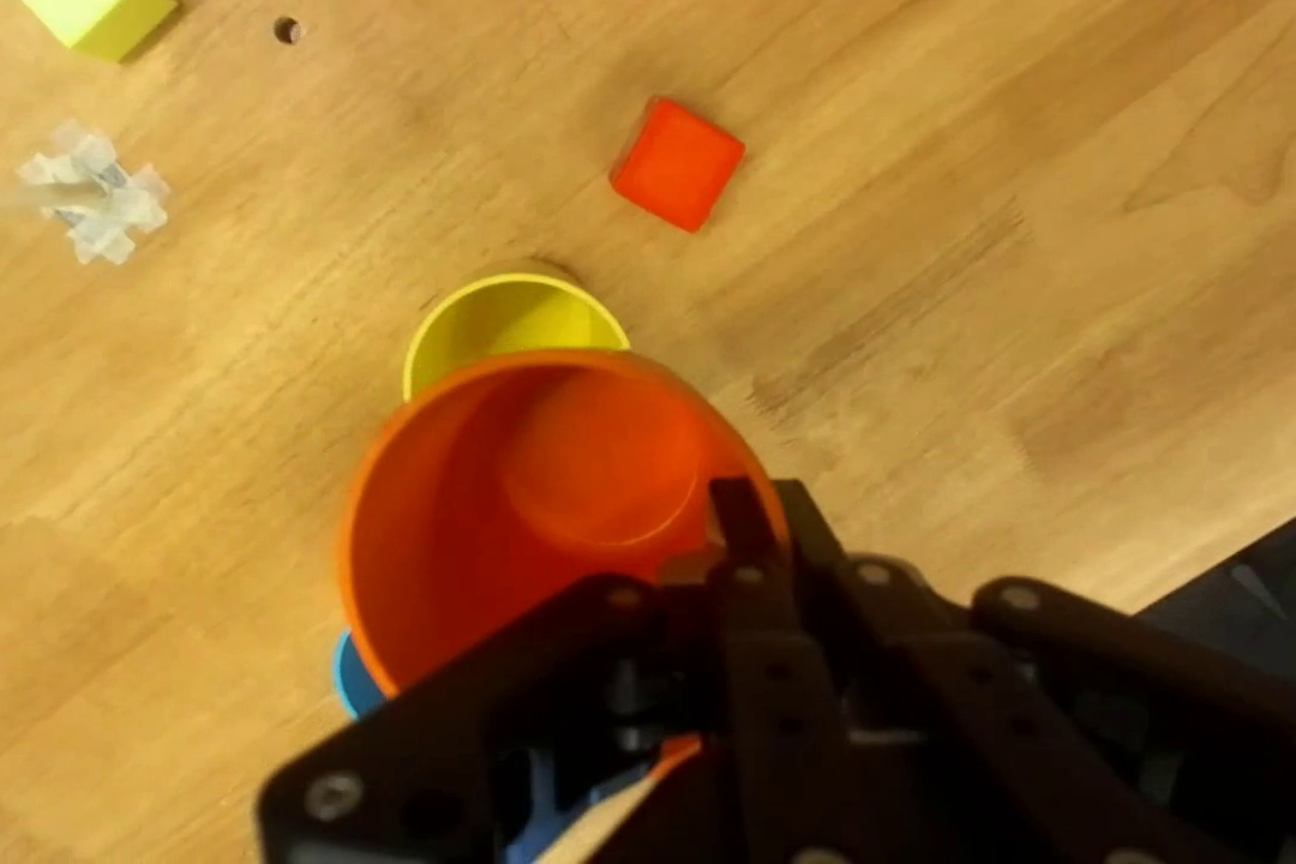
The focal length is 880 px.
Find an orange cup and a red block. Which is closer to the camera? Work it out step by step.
Orange cup: at (535, 472), depth ≈ 22.1 cm
Red block: at (673, 172), depth ≈ 32.1 cm
Compare the depths: 22.1 < 32.1
Closer to the camera: orange cup
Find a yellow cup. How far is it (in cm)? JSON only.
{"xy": [520, 310], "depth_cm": 34.4}
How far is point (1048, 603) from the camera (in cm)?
11.9
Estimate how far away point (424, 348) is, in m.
0.291
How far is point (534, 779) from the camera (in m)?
0.102
